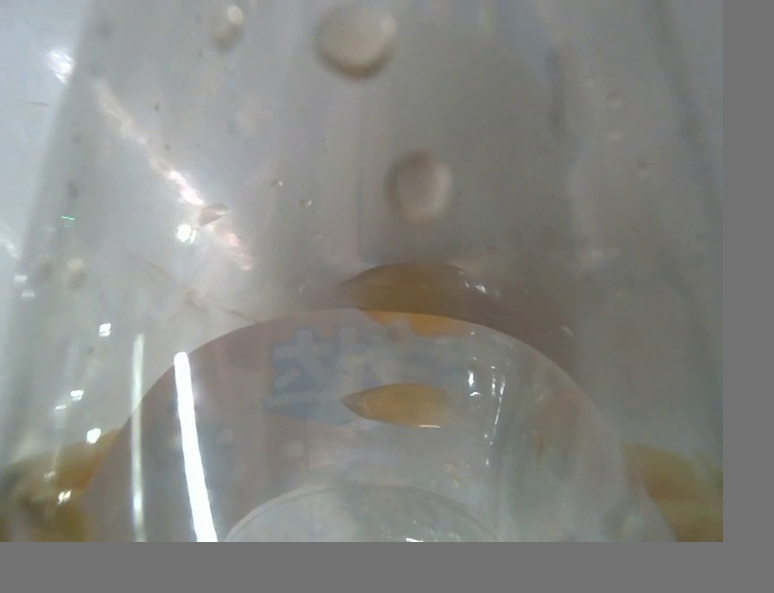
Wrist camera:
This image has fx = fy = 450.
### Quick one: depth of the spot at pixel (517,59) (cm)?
7.9 centimeters

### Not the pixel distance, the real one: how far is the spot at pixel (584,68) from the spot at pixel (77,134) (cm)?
10.3 centimeters

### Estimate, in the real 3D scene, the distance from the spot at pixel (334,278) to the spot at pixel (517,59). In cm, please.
5.6 centimeters

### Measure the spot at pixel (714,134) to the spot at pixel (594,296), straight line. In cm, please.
3.6 centimeters

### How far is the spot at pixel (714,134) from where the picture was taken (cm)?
7.9 centimeters

